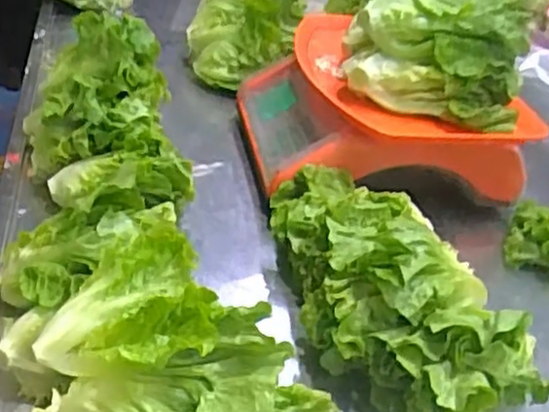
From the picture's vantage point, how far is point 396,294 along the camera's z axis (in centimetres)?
57.3

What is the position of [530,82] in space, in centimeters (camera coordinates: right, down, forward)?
(40.7, -19.8, 122.8)

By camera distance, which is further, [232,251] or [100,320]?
[232,251]

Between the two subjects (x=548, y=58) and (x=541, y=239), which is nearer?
(x=541, y=239)

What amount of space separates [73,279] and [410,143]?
39.2 cm

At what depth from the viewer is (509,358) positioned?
575 millimetres

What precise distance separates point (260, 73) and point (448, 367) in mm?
549

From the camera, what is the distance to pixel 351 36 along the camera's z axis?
81.5 centimetres

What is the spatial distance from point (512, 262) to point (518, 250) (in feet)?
0.05

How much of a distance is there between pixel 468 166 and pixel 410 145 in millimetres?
84

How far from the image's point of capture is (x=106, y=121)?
726 millimetres

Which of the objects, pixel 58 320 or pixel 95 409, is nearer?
pixel 95 409

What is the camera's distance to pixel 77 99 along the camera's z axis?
743 mm

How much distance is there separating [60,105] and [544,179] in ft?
2.31

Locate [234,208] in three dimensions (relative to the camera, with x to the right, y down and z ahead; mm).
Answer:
(-47, 4, 809)

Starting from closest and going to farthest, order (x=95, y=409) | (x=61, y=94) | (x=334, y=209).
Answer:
1. (x=95, y=409)
2. (x=334, y=209)
3. (x=61, y=94)

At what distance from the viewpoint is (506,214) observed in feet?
2.89

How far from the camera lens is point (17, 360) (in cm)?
53.1

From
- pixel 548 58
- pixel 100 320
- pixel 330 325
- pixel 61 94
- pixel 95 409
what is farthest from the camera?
pixel 548 58

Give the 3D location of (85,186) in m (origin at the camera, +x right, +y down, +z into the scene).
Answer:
(-0.196, -0.020, 0.722)

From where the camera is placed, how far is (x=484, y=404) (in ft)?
1.71

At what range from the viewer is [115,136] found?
0.74m

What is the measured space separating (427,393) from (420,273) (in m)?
0.10
